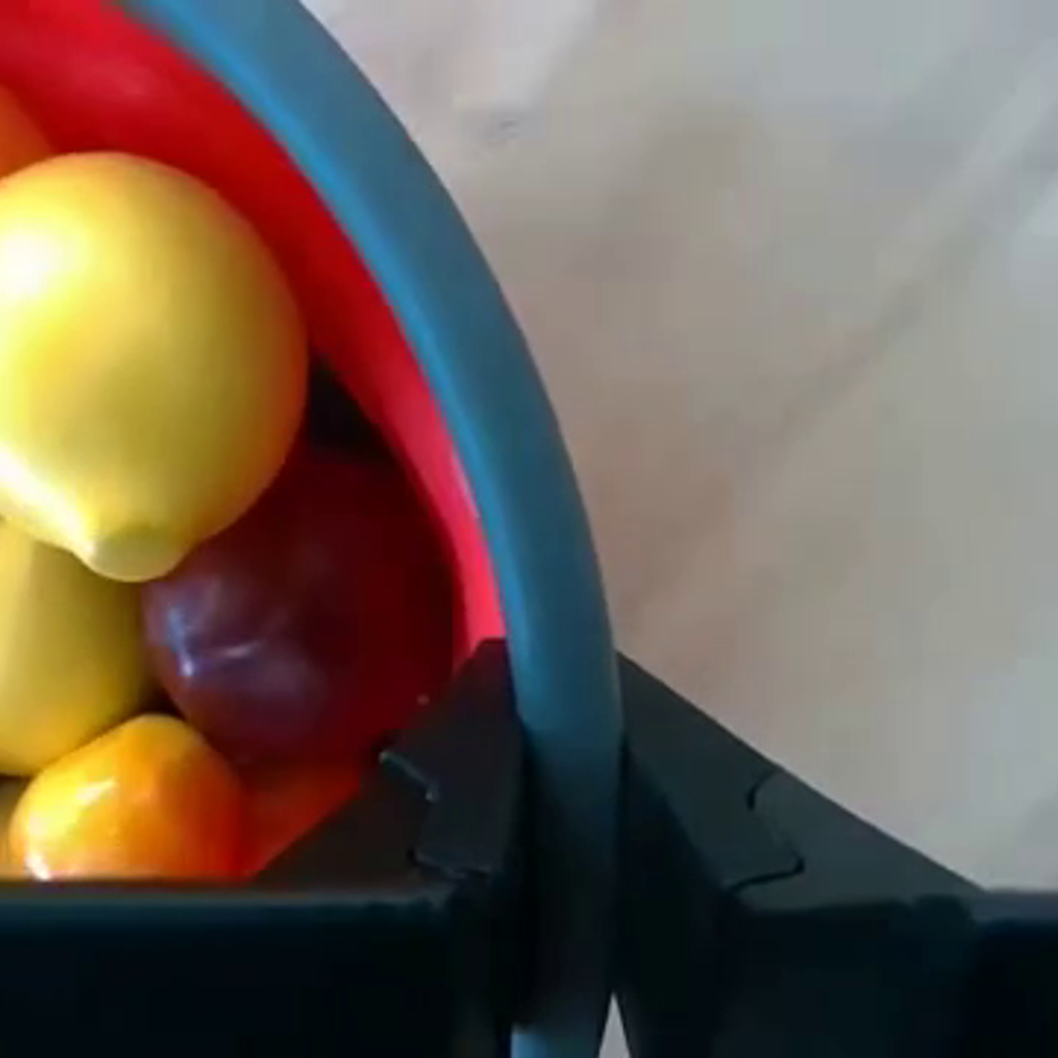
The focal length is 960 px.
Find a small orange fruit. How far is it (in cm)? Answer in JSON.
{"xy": [130, 812], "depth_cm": 10.7}
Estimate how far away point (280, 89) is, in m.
0.071
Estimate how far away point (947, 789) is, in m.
0.146
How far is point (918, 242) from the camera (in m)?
0.139
